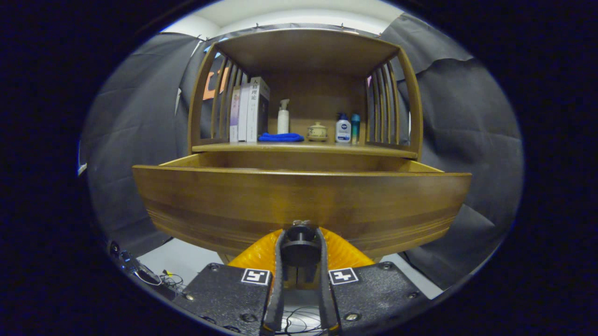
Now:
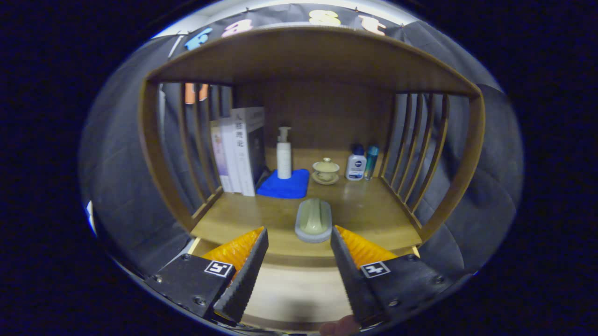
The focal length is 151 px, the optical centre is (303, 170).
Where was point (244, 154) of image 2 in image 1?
[255, 105]
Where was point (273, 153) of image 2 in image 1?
[274, 121]
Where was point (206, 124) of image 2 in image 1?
[230, 88]
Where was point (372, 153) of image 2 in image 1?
[354, 119]
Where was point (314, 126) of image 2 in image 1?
[306, 101]
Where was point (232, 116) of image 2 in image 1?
[251, 81]
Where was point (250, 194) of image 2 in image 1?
[253, 139]
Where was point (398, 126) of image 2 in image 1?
[371, 98]
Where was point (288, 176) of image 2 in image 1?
[285, 132]
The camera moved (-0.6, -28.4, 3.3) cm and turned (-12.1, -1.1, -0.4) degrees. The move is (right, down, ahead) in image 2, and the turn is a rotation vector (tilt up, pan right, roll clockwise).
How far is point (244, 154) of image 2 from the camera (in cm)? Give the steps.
In image 1: (255, 105)
Lens distortion: too large to triangulate
Estimated depth: about 34.1 cm
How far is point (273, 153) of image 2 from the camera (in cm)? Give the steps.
In image 1: (274, 121)
Lens distortion: too large to triangulate
Estimated depth: about 50.6 cm
